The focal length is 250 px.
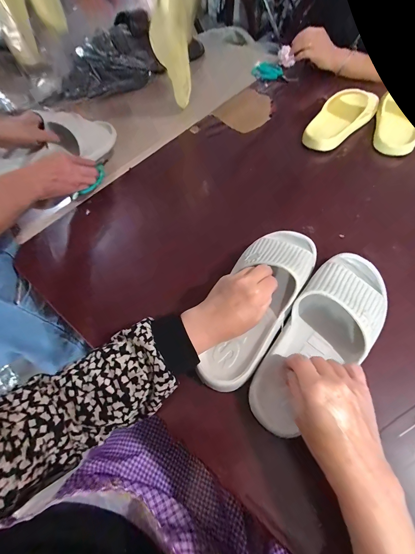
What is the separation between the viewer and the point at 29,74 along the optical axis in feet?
2.393

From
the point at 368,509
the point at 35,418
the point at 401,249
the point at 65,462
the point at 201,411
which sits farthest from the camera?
the point at 201,411

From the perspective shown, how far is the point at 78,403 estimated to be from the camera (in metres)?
0.285

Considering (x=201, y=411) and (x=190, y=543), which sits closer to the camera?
(x=190, y=543)

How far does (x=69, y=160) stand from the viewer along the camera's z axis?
0.468 metres

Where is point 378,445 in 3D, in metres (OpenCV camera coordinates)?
(0.156, 0.154, 0.233)

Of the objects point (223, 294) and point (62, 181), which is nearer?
point (223, 294)

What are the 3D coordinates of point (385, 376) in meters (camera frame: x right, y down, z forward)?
(0.238, 0.133, 0.342)

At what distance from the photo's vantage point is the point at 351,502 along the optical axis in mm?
216

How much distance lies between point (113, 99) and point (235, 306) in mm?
761

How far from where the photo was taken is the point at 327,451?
9.13 inches

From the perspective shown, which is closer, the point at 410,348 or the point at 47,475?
the point at 47,475

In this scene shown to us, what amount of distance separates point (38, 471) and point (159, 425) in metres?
0.279

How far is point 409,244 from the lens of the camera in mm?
443

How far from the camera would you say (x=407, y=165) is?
1.810ft

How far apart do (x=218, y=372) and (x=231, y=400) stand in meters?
0.253

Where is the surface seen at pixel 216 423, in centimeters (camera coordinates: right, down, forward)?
(1.8, 29.7, 51.9)

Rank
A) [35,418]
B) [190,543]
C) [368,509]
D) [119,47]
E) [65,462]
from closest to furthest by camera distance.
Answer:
[368,509] < [35,418] < [65,462] < [190,543] < [119,47]

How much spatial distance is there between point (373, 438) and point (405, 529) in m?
0.062

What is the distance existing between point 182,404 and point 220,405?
0.257ft

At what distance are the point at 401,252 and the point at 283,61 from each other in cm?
75.5

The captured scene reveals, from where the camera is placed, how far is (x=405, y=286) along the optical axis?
1.351 feet

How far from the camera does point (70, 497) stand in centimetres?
22.1
